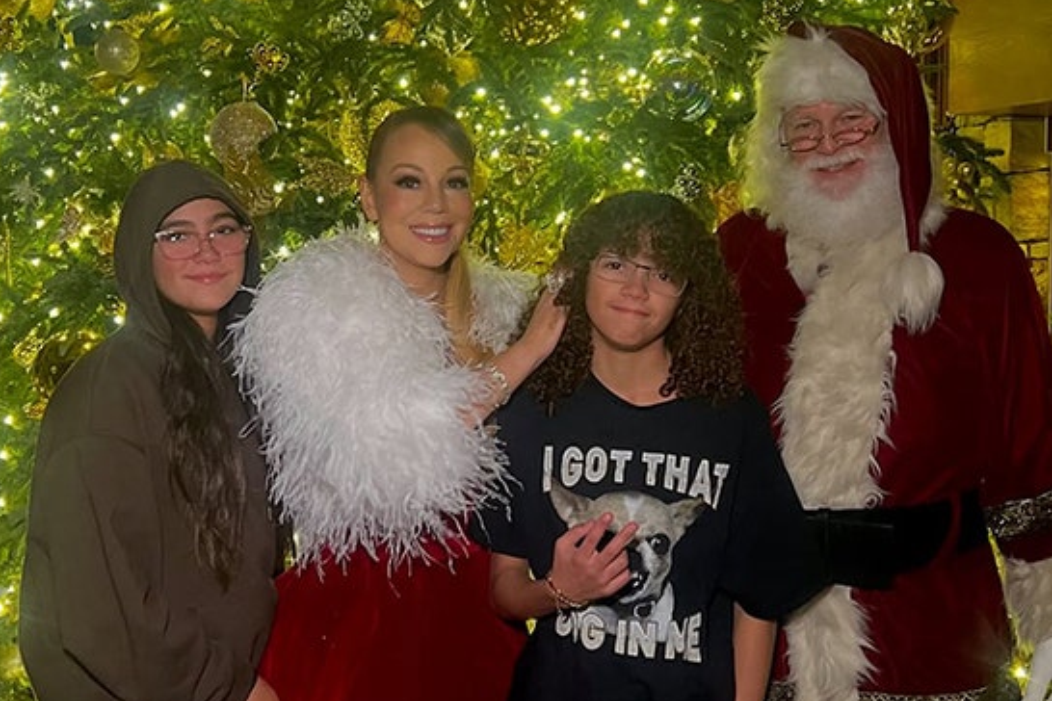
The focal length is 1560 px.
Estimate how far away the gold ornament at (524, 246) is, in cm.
215.0
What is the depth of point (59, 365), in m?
2.041
